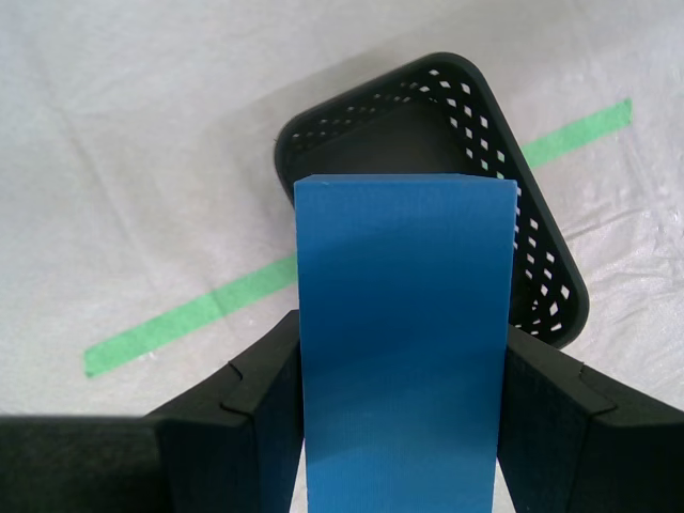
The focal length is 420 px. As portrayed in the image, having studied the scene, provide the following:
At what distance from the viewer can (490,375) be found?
0.269 feet

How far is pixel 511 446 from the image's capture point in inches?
3.16

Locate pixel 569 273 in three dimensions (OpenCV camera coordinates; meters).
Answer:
(0.132, 0.008, 0.254)

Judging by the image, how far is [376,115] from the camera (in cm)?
29.1

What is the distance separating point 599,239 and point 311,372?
0.316 meters

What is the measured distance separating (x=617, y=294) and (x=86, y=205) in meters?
0.389

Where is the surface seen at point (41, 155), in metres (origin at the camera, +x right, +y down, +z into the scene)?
(-0.199, -0.067, 0.267)

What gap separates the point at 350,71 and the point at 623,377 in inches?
12.35

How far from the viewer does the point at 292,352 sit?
8.0 centimetres

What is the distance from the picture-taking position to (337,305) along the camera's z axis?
0.079m

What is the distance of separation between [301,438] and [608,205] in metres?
0.328

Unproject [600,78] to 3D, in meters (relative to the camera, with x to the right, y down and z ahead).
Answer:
(0.193, -0.141, 0.323)

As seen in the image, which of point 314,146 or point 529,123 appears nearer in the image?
point 314,146

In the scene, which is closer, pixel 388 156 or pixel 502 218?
pixel 502 218

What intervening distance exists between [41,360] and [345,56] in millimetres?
287

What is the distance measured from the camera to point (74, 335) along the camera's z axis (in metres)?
0.269

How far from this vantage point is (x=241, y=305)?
28.4 centimetres

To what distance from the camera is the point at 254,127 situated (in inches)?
11.25

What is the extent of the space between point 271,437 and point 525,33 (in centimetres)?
34.9

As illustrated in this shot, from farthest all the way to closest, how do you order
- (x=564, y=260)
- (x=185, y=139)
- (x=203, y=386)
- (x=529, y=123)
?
(x=529, y=123) > (x=185, y=139) > (x=564, y=260) > (x=203, y=386)

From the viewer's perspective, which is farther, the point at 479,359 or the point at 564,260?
the point at 564,260

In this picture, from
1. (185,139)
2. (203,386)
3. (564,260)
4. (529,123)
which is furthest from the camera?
(529,123)

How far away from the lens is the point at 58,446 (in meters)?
0.035
